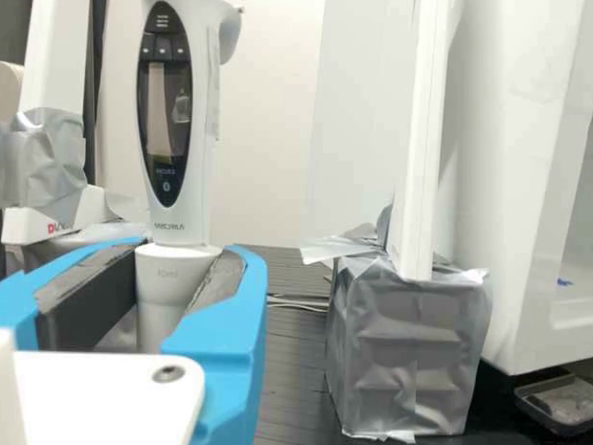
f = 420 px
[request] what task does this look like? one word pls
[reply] Pipetting
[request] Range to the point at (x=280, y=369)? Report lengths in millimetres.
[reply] 384 mm
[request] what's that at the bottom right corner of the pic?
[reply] a small dark tray
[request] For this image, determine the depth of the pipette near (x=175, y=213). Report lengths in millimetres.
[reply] 125 mm
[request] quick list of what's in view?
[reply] A handheld electronic lab device in a blue and black gripper, a silver-taped block, white equipment, cables and a small dark tray on a dark surface.
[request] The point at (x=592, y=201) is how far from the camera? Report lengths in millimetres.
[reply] 512 mm
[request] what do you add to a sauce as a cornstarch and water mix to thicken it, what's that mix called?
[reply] a slurry
